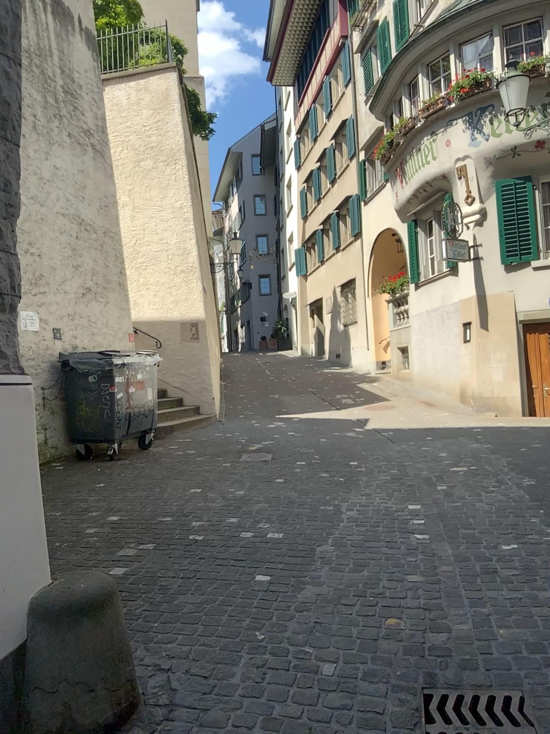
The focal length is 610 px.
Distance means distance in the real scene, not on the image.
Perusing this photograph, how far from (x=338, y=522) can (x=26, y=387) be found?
289 cm

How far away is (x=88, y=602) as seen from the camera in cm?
211

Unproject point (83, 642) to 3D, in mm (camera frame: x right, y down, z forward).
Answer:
(-654, 939, 2070)

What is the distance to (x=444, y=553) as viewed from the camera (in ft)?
12.2

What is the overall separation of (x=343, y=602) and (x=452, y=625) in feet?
1.78

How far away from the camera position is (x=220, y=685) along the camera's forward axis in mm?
2340

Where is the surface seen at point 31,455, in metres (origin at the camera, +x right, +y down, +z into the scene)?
(-0.87, 0.32, 2.18)

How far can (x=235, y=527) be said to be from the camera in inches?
173

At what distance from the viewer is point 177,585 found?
3.34 meters

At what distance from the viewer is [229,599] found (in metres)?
3.13

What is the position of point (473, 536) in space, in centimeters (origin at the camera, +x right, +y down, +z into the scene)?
(129, 112, 400)

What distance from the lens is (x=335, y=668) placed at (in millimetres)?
2455

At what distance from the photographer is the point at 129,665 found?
217cm

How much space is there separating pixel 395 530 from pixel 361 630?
1509 mm

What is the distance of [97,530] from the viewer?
434cm
